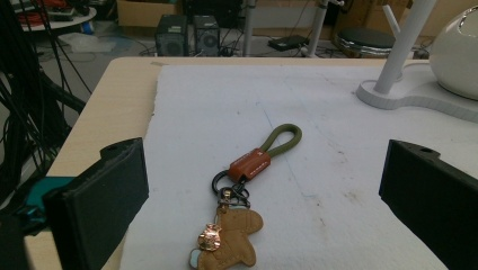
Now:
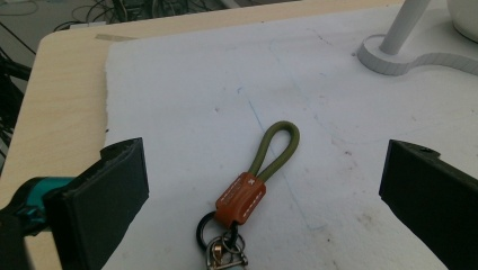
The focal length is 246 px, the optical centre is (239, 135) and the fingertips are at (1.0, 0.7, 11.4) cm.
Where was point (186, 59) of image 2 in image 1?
[219, 80]
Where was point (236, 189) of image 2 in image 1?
[247, 157]
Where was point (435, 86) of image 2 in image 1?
[420, 120]
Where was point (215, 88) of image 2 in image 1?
[239, 100]
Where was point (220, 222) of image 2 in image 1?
[231, 177]
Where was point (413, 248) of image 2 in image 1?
[390, 220]
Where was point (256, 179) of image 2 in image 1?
[264, 153]
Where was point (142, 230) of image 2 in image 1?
[169, 176]
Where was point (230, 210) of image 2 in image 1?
[240, 169]
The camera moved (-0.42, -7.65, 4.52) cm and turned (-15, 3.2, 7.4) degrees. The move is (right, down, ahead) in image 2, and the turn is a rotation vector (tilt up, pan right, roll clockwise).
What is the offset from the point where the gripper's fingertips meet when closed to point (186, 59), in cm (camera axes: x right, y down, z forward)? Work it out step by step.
In image 1: (219, 80)
Lens distortion: small
Without the rotation = (219, 80) rotated by (15, -3.2, -7.4) degrees = (190, 10)
Parallax in y = 10 - 59 = -49 px
Pixels from centre = 10 - 135 = -125 px
Depth = (focal length * move down - pixels from centre * move ahead) / parallax = (246 * (-7.65) - (-125) * 4.52) / (-49) = (-1881.9 - (-565)) / (-49) = -1316.9 / (-49) = 26.9 cm
Right of the camera = (x - centre x) * depth / focal length = (186 - 239) * 26.9 / 246 = -5.8 cm
Down from the camera = (y - centre y) * depth / focal length = (59 - 135) * 26.9 / 246 = -8.3 cm
From the fingertips = (right, down, depth) - fingertips = (-5.8, -8.3, 26.9) - (1.0, 0.7, 11.4) = (-6.8, -9.0, 15.5) cm
Between the fingers? no
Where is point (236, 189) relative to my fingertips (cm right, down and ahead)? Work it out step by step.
In image 1: (247, 157)
Lens distortion: small
Without the rotation = (247, 157) rotated by (15, -3.2, -7.4) degrees = (232, 92)
Parallax in y = 92 - 189 = -97 px
Pixels from centre = 92 - 135 = -43 px
Depth = (focal length * move down - pixels from centre * move ahead) / parallax = (246 * (-7.65) - (-43) * 4.52) / (-97) = (-1881.9 - (-194.36)) / (-97) = -1687.54 / (-97) = 17.4 cm
Right of the camera = (x - centre x) * depth / focal length = (236 - 239) * 17.4 / 246 = -0.2 cm
Down from the camera = (y - centre y) * depth / focal length = (189 - 135) * 17.4 / 246 = 3.8 cm
From the fingertips = (right, down, depth) - fingertips = (-0.2, 3.8, 17.4) - (1.0, 0.7, 11.4) = (-1.2, 3.1, 6.0) cm
Between the fingers? no
